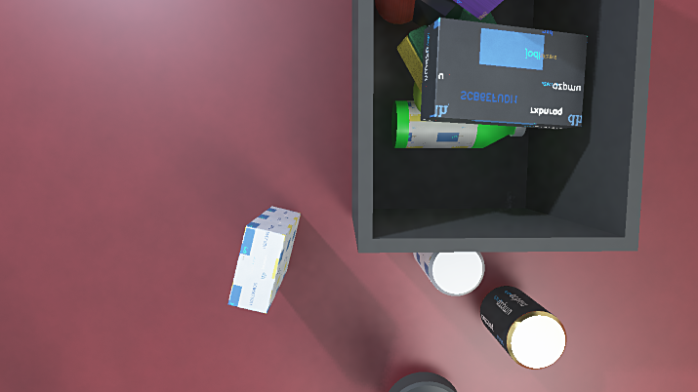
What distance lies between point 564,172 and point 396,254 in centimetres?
24.4

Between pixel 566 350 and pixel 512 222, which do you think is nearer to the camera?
pixel 512 222

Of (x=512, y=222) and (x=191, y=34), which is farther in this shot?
(x=191, y=34)

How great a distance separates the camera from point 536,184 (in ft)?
1.907

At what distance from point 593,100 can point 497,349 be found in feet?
1.239

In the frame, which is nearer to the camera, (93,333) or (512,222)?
(512,222)

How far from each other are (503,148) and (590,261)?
8.32 inches

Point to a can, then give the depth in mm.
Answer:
(523, 328), 520 mm

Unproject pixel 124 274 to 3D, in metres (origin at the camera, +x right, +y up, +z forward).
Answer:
(-0.317, -0.111, 0.617)

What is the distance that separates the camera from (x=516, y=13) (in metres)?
0.589

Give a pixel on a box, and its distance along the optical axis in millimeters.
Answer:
(502, 75), 413 millimeters

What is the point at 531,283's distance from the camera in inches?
24.76

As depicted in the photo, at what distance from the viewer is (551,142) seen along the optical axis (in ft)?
1.773

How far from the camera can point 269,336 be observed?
0.630 meters

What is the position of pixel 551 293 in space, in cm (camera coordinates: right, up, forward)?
(29.5, -14.2, 63.1)

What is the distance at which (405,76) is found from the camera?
59.5cm

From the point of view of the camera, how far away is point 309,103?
599mm

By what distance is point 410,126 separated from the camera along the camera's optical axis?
540 mm

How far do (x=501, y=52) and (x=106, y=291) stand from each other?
59.5cm
